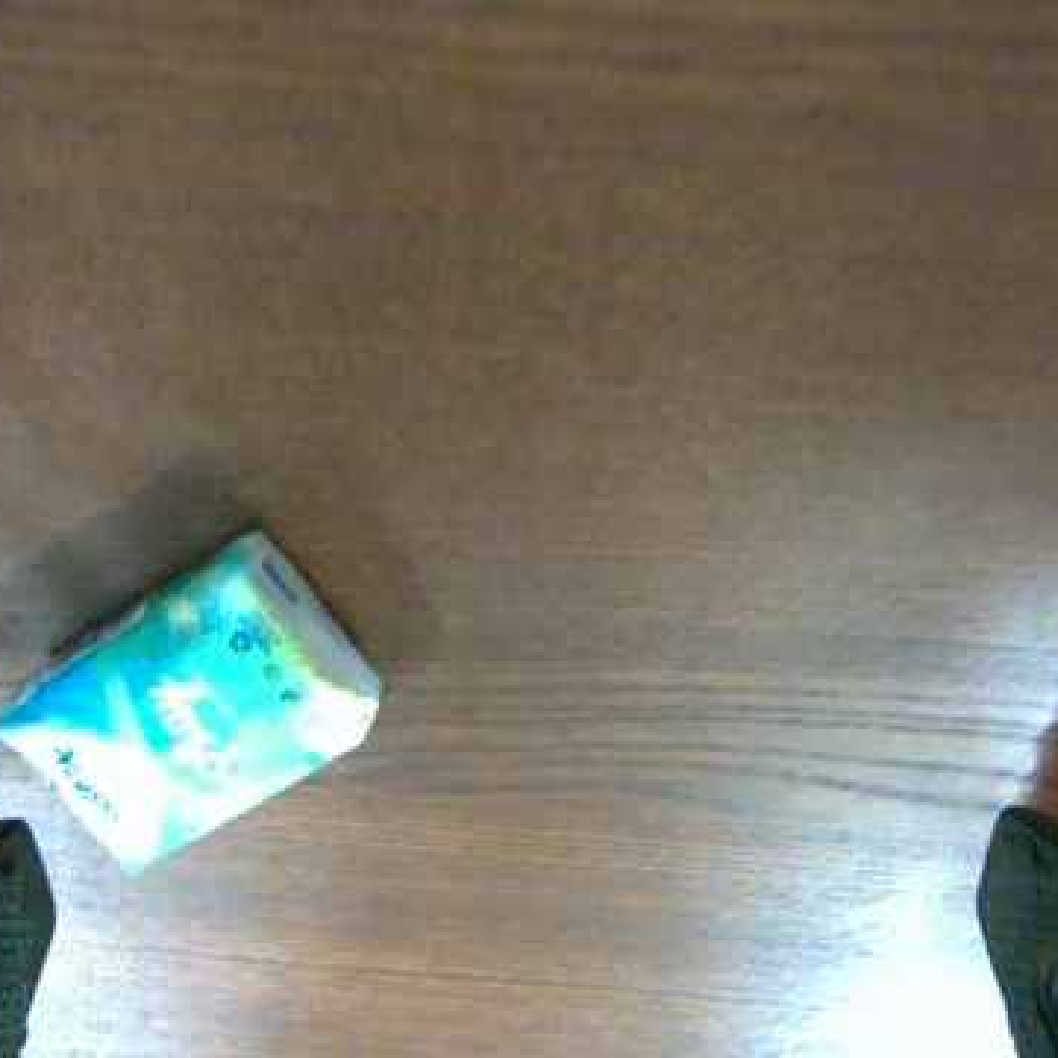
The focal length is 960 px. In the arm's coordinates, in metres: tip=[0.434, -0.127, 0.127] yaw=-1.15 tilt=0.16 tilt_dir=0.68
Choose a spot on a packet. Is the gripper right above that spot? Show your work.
Packet: pixel (210, 700)
Where the gripper would land: (543, 505)
Offset right in the picture ≈ -0.074 m
Offset up in the picture ≈ -0.039 m
Picture right, in the arm's axes = (cos(yaw), sin(yaw)) = (cos(-1.15), sin(-1.15)) = (0.408, -0.913)
Picture up, in the arm's axes = (-sin(yaw), cos(yaw)) = (0.913, 0.408)
Move = offset right × picture right + offset up × picture up = -0.074 × (0.408, -0.913) + (-0.039) × (0.913, 0.408) = (-0.066, 0.052) m
New position = tip + move = (0.434, -0.127) + (-0.066, 0.052) = (0.368, -0.075) m
Length of the move = √((-0.066)² + 0.052²) = 0.084 m
Lined up (within 0.02 m)? 0.084 ≥ 0.02, so no
